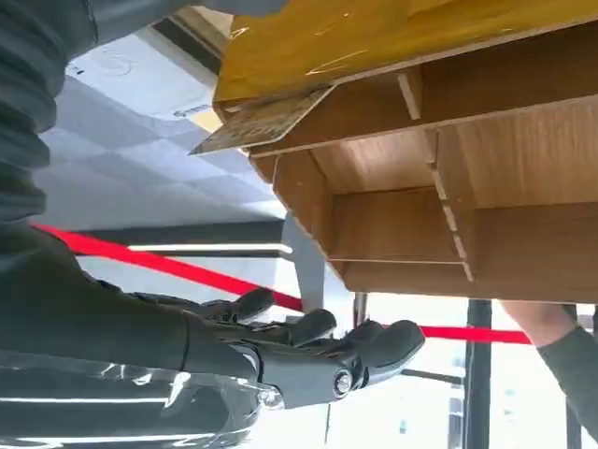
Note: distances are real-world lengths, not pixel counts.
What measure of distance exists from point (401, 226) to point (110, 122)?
2163mm

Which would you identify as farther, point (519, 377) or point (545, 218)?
point (519, 377)

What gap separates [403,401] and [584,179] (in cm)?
340.0

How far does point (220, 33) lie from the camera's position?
0.257 m

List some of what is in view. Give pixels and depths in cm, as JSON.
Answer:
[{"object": "card", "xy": [262, 123], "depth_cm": 17.3}, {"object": "wooden rack", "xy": [501, 187], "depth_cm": 24.6}]

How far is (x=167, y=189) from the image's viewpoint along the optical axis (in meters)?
2.928

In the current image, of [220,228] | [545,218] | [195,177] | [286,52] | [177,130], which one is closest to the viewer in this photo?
[286,52]

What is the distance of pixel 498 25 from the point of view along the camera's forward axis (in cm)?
13.4

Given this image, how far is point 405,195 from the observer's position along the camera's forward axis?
274 millimetres

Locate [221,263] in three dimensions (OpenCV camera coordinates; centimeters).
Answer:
(-62.4, 31.8, 334.3)

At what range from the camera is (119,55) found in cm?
24.3

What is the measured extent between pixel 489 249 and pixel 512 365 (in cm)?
316.2

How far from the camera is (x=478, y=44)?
0.140 meters

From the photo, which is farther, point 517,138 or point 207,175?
point 207,175

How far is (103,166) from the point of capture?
8.835 feet

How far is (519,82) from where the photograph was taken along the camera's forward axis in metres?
0.156

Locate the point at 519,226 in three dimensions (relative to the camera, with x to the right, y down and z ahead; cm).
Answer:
(14.0, 0.2, 24.8)
